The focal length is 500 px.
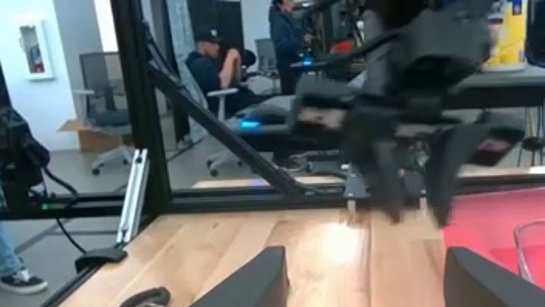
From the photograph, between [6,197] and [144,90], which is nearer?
[144,90]

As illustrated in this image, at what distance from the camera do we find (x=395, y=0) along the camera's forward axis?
1.226 ft

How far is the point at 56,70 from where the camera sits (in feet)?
16.243

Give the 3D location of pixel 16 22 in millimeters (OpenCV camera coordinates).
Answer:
(-2292, -1175, 4844)

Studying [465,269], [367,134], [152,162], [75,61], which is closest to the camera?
[465,269]

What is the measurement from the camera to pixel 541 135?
1.319 m

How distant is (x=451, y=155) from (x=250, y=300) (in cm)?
31.0

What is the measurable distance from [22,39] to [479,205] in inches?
201.26

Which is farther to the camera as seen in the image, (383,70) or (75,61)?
(75,61)

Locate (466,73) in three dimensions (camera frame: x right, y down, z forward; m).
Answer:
(0.140, -0.057, 0.349)

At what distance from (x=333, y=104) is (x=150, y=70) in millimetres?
479

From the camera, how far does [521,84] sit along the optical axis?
98.7cm

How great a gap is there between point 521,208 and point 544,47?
5131mm

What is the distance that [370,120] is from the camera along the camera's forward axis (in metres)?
0.348

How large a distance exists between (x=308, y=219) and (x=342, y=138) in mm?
370

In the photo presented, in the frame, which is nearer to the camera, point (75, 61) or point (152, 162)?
point (152, 162)

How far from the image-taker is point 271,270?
90 mm

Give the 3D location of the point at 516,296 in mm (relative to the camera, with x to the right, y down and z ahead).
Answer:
(39, 23, 75)

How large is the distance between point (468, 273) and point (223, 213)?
71.8 cm

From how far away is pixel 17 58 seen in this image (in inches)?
193.06

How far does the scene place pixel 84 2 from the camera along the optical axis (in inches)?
203.41

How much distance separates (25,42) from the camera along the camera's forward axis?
488.8cm

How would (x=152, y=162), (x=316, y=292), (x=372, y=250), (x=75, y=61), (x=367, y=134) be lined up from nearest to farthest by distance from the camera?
(x=367, y=134) < (x=316, y=292) < (x=372, y=250) < (x=152, y=162) < (x=75, y=61)
